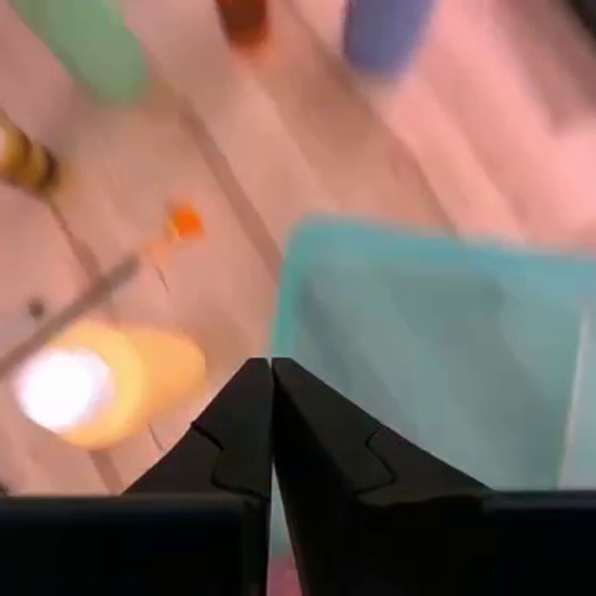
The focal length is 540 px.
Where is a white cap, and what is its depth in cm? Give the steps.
Pixel: (63, 383)
Opposite edges: (21, 408), (107, 365)
Span in the image = sqrt((107 - 21)^2 + (408 - 365)^2) = 96 px
Real span: about 3.4 cm
Distance from the camera = focal length * real span / span in the image = 540 * 3.4 / 96 = 19.1 cm
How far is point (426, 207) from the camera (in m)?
0.337
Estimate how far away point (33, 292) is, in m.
0.371
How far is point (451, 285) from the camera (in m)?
0.330
